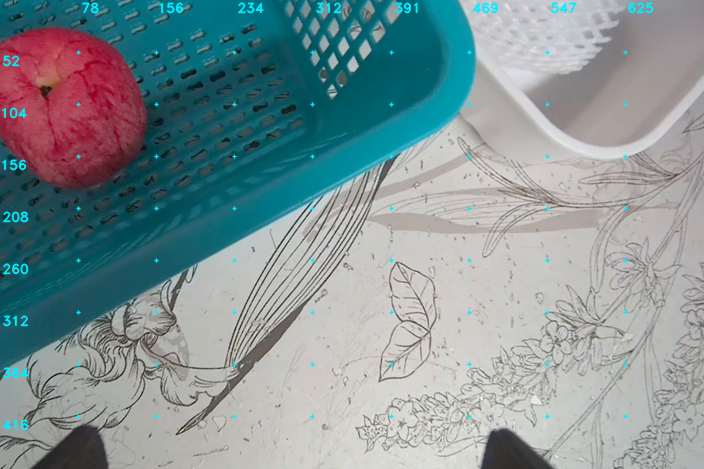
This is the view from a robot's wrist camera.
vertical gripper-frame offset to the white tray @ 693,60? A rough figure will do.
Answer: up: 5 centimetres
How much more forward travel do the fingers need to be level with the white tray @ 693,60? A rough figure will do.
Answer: approximately 18 centimetres
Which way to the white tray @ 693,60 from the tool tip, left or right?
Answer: right
